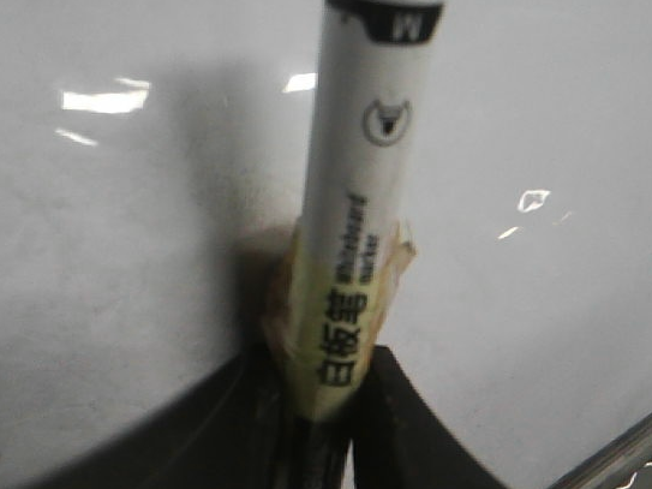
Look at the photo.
Between the spot at pixel (502, 479) and the spot at pixel (551, 139), how far is it in cm? 11.2 cm
How much distance separates the camera from the spot at pixel (561, 72) in cm? 15.9 cm
Distance of the spot at pixel (519, 190) from the lens in cm? 16.3 cm
What's the distance to the spot at pixel (240, 266) from the camera position in cm? 11.5 cm
Distance, the spot at pixel (561, 72) to the spot at pixel (519, 190) in cm? 3.3 cm
Could you figure out which of the spot at pixel (551, 139) and the spot at pixel (569, 431) is farther away? The spot at pixel (569, 431)
